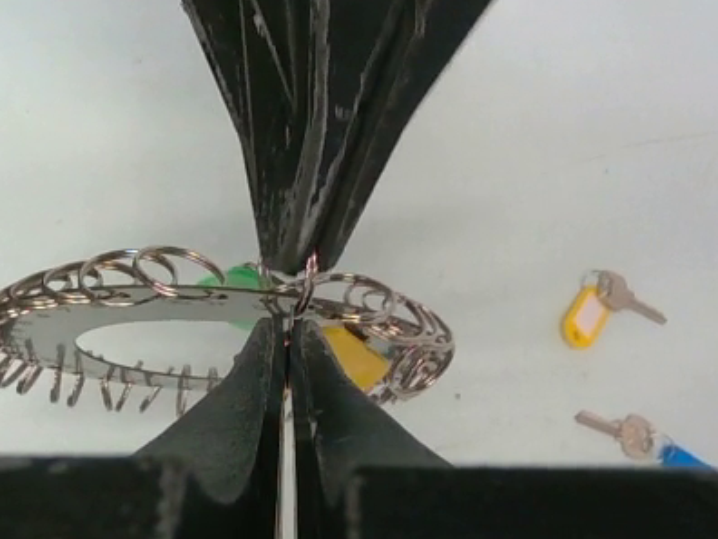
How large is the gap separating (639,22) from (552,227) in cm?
19.9

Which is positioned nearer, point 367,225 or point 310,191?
point 310,191

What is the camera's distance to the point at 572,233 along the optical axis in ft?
1.540

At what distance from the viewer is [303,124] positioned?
13.0cm

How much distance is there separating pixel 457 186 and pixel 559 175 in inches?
3.03

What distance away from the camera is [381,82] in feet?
0.407

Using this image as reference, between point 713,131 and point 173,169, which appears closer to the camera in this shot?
point 173,169

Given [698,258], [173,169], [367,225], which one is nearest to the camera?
[173,169]

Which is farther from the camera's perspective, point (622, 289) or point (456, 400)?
point (622, 289)

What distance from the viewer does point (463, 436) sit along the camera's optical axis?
0.404 m

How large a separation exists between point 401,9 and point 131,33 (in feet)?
1.095

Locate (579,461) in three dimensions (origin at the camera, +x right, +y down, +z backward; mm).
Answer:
(127, 111, -425)

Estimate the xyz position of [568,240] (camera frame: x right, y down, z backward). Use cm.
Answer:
(13.3, -1.9, -46.7)

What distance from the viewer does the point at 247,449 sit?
81 mm

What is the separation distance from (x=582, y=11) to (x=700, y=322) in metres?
0.236

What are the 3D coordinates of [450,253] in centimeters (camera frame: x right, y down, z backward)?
(5.4, -1.0, -43.4)

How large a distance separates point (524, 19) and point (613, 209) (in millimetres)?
148

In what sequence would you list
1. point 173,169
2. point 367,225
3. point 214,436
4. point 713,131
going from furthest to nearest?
point 713,131, point 367,225, point 173,169, point 214,436

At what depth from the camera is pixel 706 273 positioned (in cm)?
49.8

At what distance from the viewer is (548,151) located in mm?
482

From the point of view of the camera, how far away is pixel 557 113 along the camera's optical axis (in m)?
0.494

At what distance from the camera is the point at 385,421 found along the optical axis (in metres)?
0.093

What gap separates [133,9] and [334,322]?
31.7cm
